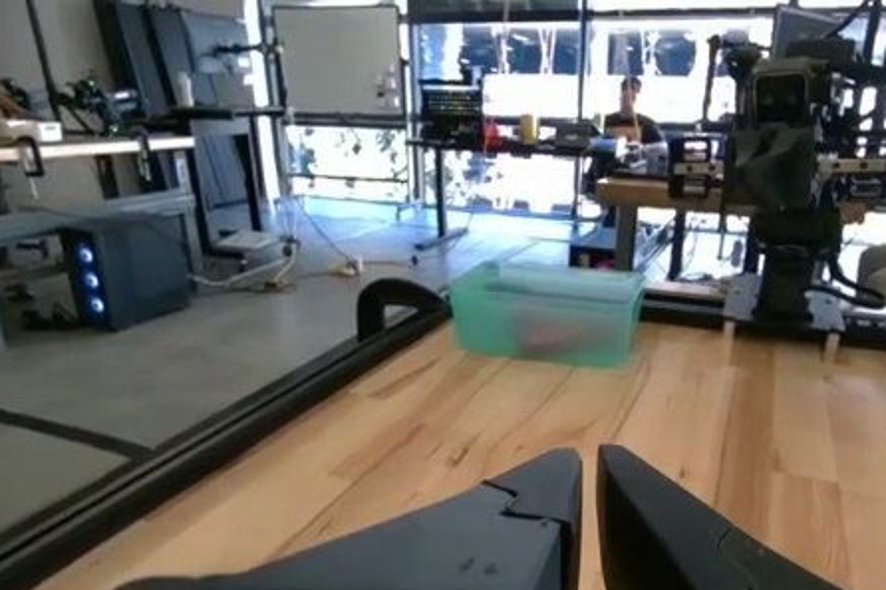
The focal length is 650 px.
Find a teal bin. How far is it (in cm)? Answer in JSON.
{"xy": [551, 314], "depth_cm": 62.8}
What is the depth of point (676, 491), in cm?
8.6
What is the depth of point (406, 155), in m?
5.000
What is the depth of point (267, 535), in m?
0.381
